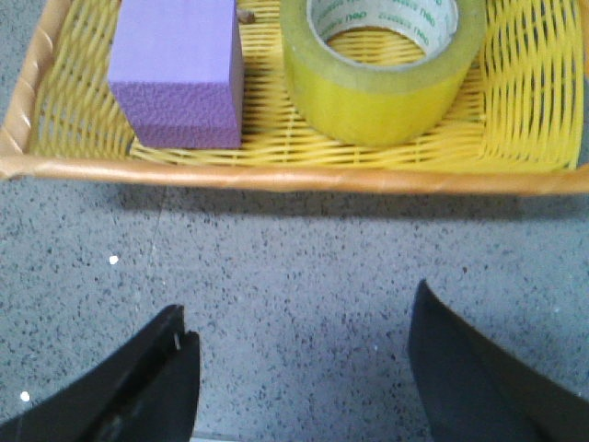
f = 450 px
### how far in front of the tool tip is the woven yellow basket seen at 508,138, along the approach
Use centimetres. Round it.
approximately 15 centimetres

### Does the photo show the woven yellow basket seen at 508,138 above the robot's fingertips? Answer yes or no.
yes

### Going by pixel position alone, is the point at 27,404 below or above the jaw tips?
below

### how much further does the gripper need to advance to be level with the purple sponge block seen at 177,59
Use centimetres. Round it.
approximately 14 centimetres

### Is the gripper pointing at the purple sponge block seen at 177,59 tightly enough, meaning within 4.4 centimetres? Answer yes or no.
no

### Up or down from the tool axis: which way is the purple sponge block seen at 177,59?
up

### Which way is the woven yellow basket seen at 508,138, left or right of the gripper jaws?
right

